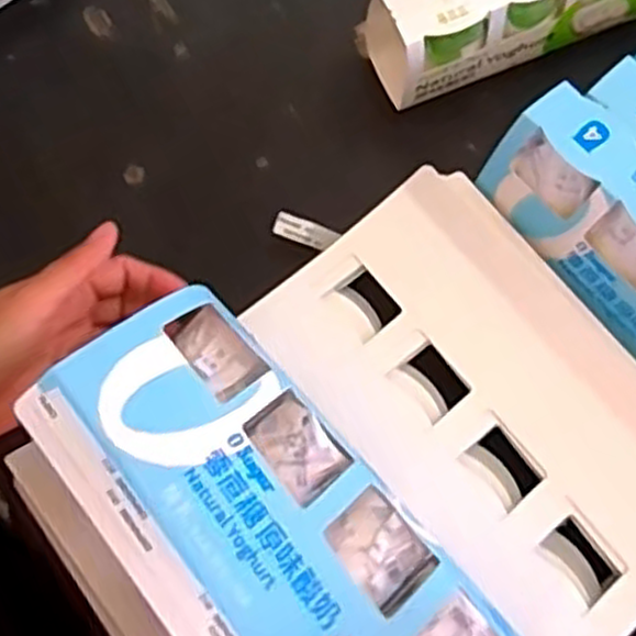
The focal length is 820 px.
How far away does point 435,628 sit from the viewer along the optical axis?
423 mm

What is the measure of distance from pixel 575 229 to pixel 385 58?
0.20 meters

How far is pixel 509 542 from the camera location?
491 millimetres

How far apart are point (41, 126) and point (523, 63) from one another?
1.208 feet

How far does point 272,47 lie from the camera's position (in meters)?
0.62

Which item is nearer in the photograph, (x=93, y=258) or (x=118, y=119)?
(x=93, y=258)

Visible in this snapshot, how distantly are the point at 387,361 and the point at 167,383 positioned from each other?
15.2 centimetres

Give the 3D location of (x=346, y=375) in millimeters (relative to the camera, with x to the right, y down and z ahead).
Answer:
(19, 33, 518)

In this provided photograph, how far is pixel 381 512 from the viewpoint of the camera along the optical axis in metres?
0.44

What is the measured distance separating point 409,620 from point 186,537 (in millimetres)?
115

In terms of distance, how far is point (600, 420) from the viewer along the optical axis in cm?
48.7

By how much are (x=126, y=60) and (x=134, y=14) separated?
1.65 inches

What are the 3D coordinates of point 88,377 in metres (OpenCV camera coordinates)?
(-0.108, 0.025, 0.408)

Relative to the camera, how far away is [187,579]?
0.40 m

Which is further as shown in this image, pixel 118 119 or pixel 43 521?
pixel 118 119

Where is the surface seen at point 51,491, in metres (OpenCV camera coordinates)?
(-0.142, 0.089, 0.475)

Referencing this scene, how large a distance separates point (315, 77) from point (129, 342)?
0.944 feet

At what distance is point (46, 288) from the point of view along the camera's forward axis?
0.43m

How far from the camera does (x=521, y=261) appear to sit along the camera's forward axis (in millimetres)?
504

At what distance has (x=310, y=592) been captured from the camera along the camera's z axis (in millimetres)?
414
